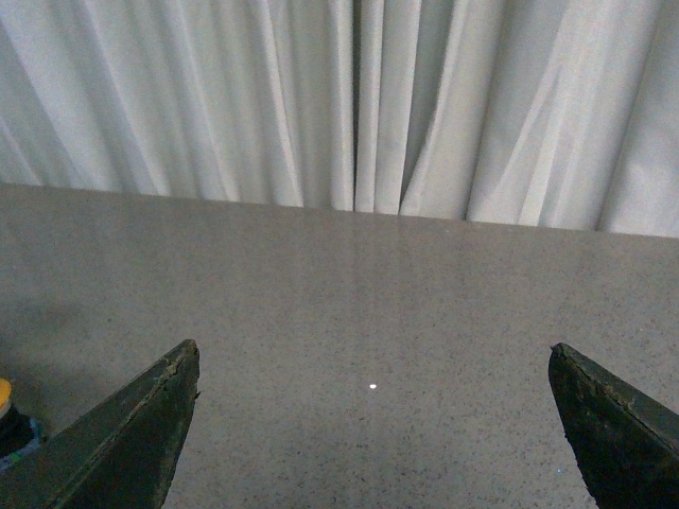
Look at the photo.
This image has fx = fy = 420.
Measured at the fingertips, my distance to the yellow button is 33.0 cm.
